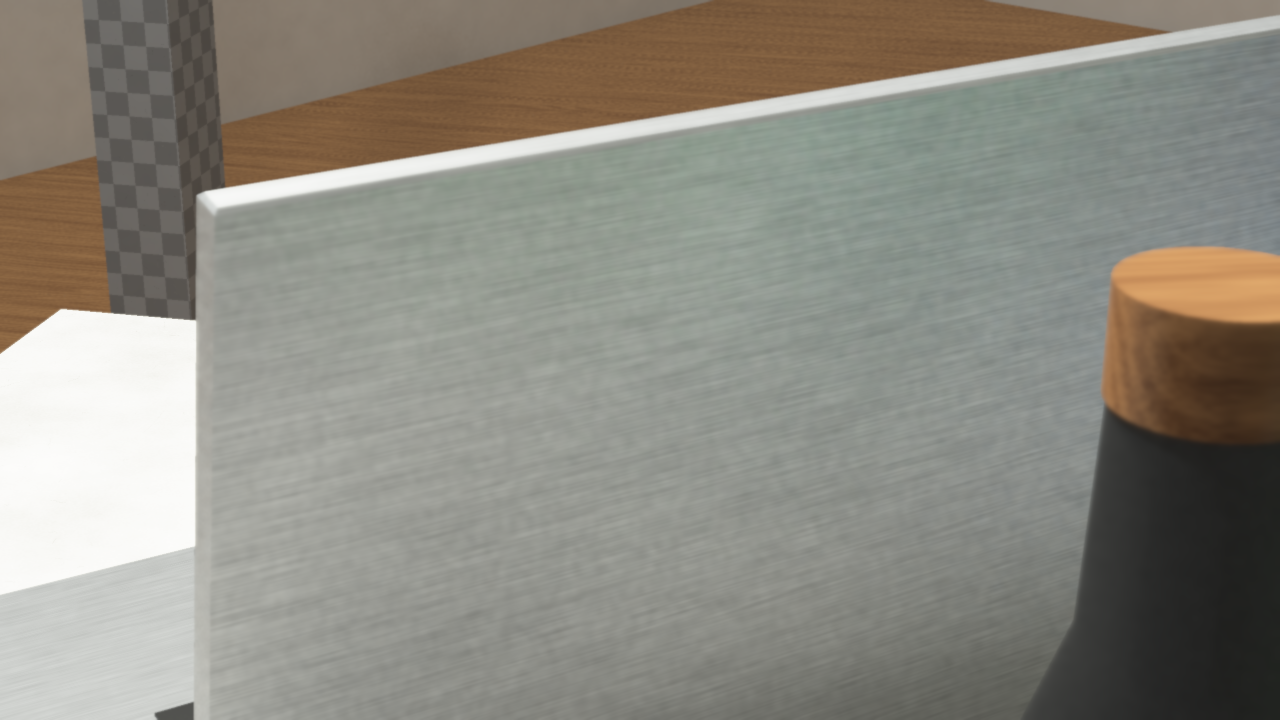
Ranking pixel (1040, 549) and pixel (1012, 114) by distance from the camera, which comes out farther? Tell me briefly. -> Pixel (1040, 549) is further away.
Which one is more distant from the lens: pixel (547, 694) or pixel (1043, 49)? Tell me briefly. -> Pixel (1043, 49), by depth.
Which sits closer to the camera, pixel (26, 556) or pixel (700, 515), in this frame? Tell me briefly. -> Pixel (700, 515) is the nearer one.
20 in: is pixel (161, 567) farther than that from the camera? Return a boolean. -> true
Distance from pixel (1012, 114) to pixel (26, 556)? Tell me briefly. -> 15.8 in or so.
